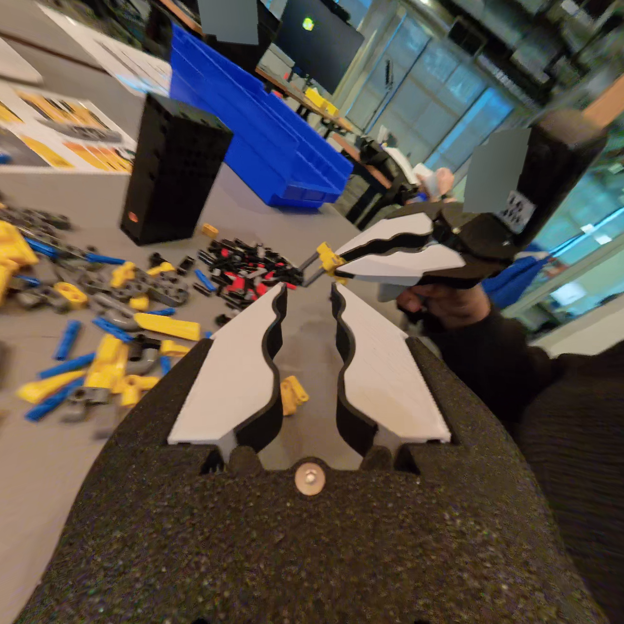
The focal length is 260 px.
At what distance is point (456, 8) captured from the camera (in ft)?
13.000

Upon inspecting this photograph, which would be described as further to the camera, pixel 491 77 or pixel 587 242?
pixel 491 77

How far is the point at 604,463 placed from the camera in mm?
169

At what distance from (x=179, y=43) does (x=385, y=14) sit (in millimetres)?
6792

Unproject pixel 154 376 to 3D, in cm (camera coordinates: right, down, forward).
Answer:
(-9.4, 3.8, 15.6)

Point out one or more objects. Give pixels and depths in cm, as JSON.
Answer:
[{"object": "black perforated block", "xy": [175, 175], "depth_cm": 18.9}, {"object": "black pins", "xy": [250, 266], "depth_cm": 27.7}]

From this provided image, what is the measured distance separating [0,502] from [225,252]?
0.218 meters

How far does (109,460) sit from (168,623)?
0.035m

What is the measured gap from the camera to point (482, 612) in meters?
0.038

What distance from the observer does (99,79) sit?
0.364m

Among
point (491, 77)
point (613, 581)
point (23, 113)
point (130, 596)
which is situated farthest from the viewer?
point (491, 77)

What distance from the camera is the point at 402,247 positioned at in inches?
9.13

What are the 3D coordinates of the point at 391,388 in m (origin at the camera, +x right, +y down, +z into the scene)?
(0.023, 0.022, 0.076)

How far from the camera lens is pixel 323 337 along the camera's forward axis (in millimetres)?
278

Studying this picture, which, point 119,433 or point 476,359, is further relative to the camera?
point 476,359

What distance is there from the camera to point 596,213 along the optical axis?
14.034 feet

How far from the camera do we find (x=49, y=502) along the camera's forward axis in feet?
0.339

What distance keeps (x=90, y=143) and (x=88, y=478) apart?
33.9 cm
